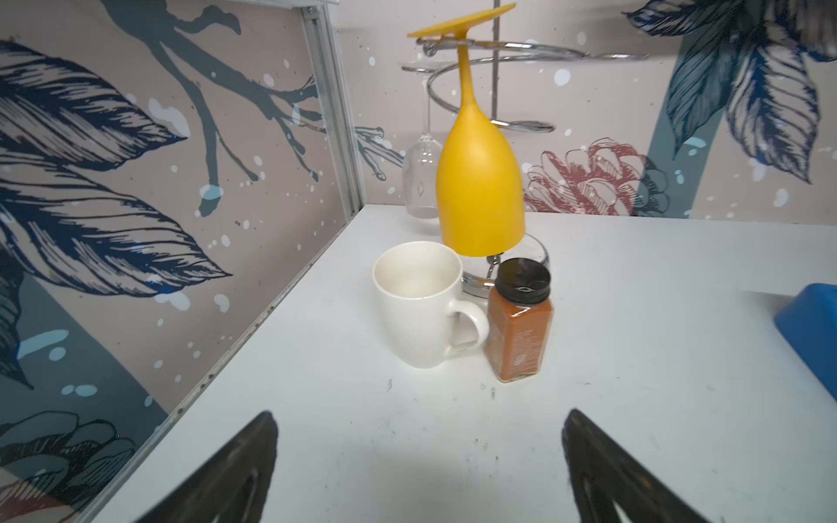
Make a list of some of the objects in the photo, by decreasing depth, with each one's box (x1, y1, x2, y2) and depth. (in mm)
white mug: [372, 241, 489, 368]; 306 mm
yellow wine glass: [408, 3, 525, 257]; 240 mm
spice jar: [484, 258, 553, 382]; 234 mm

